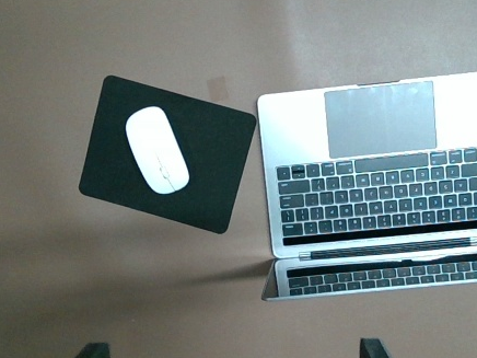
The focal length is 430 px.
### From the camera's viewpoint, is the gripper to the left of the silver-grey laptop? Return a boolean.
True

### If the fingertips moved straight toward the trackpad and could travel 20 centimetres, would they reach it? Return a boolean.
False

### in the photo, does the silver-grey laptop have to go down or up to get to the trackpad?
up

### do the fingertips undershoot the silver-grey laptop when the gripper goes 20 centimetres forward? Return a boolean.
True

